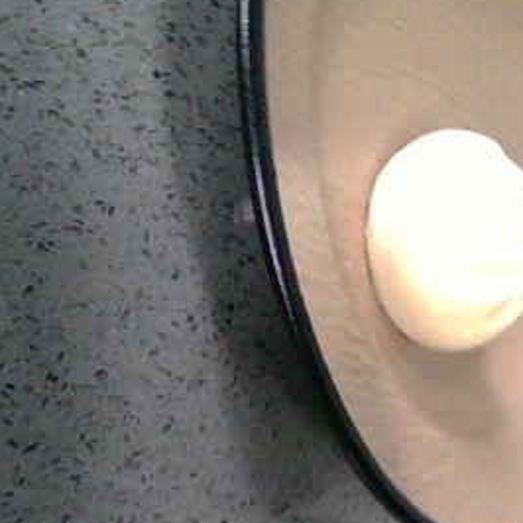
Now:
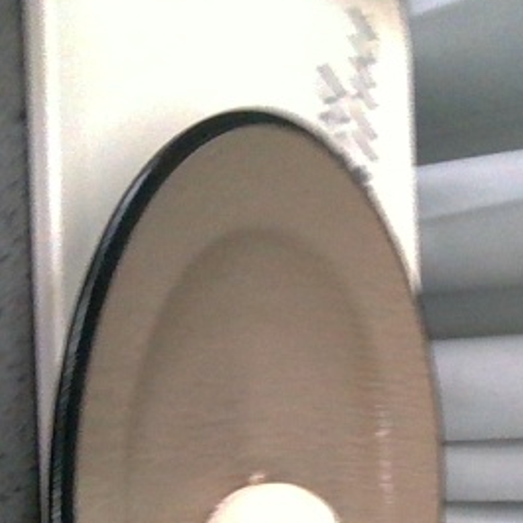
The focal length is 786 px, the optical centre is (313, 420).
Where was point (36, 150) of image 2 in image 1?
out of view
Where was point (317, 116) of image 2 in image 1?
out of view
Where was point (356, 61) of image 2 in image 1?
out of view
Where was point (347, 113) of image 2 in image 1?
out of view
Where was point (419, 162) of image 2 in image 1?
out of view
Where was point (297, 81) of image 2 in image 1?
out of view
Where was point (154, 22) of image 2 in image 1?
out of view
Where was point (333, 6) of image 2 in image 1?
out of view
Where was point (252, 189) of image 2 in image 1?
out of view
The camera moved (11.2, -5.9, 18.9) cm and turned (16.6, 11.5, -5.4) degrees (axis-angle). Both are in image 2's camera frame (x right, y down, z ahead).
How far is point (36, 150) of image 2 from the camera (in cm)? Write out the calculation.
Same point in image 1: out of view, so can't triangulate
Depth by eye ≈ 20.5 cm
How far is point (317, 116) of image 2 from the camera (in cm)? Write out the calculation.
Same point in image 1: out of view, so can't triangulate
Depth by eye ≈ 37.5 cm
